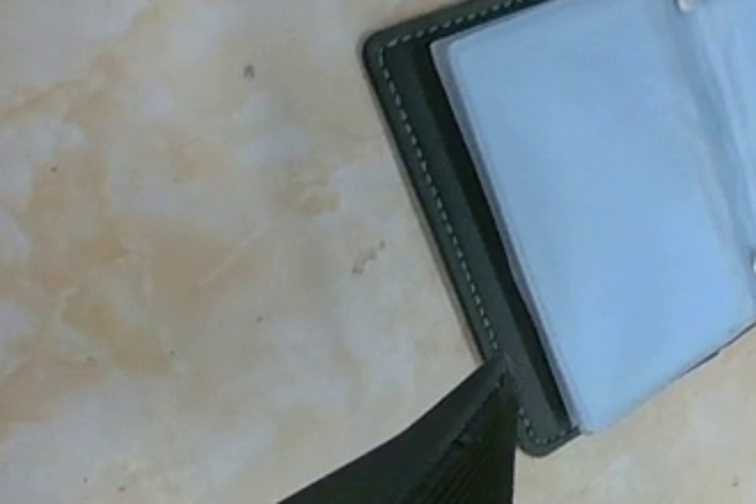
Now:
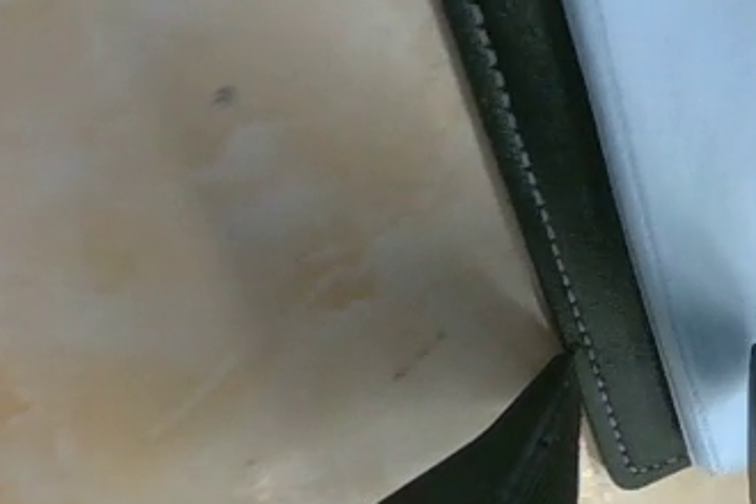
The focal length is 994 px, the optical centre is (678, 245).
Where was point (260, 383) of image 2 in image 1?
[265, 261]
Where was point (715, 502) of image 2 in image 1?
[605, 441]
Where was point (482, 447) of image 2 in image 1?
on the gripper
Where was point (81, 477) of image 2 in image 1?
[154, 309]
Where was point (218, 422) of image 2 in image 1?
[239, 285]
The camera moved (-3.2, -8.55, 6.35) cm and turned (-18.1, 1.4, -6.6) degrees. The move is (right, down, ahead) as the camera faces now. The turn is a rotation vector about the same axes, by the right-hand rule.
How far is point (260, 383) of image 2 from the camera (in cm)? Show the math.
Match in image 1: (265, 261)
Lens distortion: small
With the camera's turn undone = (265, 261) rotated by (18.1, -1.4, 6.6) degrees = (232, -117)
Disparity in y = -117 − 383 = -500 px
Pixels from centre = -117 − 245 = -362 px
Depth = (focal length × move down − pixels from centre × move ahead) ÷ disparity = (994 × (-8.55) − (-362) × 6.35) ÷ (-500) = (-8498.7 − (-2298.7)) ÷ (-500) = -6200 ÷ (-500) = 12.4 cm
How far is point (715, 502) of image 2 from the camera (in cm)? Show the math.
Match in image 1: (605, 441)
Lens distortion: small
With the camera's turn undone = (605, 441) rotated by (18.1, -1.4, 6.6) degrees = (577, 114)
Disparity in y = 114 − 502 = -388 px
Pixels from centre = 114 − 245 = -131 px
Depth = (focal length × move down − pixels from centre × move ahead) ÷ disparity = (994 × (-8.55) − (-131) × 6.35) ÷ (-388) = (-8498.7 − (-831.85)) ÷ (-388) = -7666.85 ÷ (-388) = 19.8 cm
